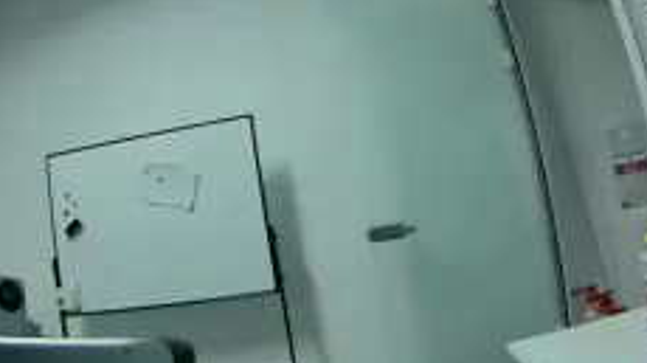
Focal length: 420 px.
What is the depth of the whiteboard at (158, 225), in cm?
213.5
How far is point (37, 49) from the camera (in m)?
2.557
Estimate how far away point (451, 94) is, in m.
2.040
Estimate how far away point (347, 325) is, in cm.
223.1
